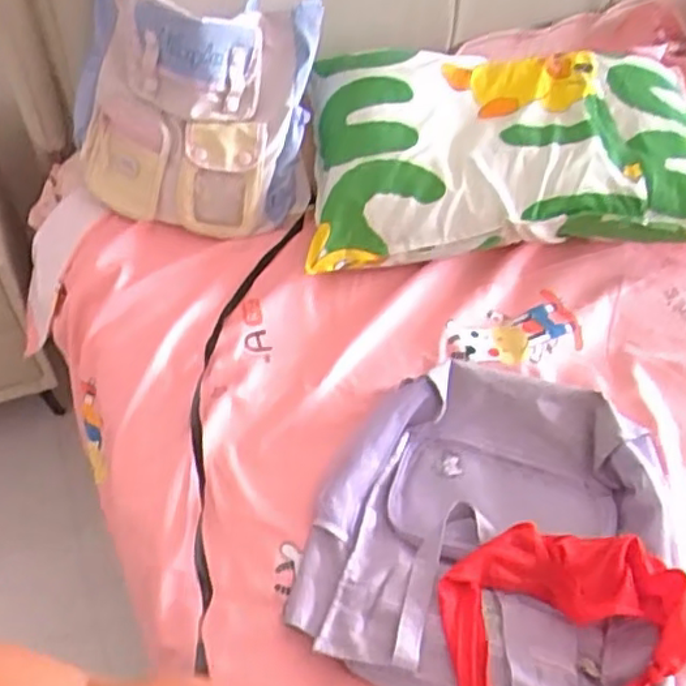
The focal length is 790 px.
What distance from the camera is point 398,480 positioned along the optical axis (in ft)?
2.775

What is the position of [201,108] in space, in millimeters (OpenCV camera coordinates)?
(-172, -283, 966)

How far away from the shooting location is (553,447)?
84.8 cm

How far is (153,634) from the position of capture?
78.6 cm

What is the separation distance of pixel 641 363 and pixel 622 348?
0.084ft

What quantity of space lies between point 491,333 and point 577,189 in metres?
0.187

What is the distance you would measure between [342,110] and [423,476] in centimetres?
48.2

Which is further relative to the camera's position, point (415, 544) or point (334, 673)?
point (415, 544)

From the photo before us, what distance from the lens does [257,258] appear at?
102.1cm

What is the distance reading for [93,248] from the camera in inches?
41.38

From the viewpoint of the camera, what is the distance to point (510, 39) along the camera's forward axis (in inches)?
42.88

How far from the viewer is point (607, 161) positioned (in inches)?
35.57

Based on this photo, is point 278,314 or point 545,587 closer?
point 545,587

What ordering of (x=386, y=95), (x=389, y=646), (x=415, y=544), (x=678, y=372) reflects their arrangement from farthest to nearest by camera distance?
1. (x=386, y=95)
2. (x=678, y=372)
3. (x=415, y=544)
4. (x=389, y=646)

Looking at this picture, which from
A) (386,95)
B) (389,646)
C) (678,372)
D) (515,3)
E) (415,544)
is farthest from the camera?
(515,3)

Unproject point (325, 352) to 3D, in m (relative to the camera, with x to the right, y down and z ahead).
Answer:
(-0.021, 0.012, 0.942)

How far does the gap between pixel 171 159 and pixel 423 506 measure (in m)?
0.516

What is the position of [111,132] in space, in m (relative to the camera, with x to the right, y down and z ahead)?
(-0.298, -0.270, 1.020)

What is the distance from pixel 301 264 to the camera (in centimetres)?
99.9

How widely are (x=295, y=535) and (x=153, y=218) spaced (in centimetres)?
46.9

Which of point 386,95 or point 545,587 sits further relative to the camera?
point 386,95

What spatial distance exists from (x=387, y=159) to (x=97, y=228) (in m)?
0.402

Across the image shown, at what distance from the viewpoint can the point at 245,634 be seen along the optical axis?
0.756m
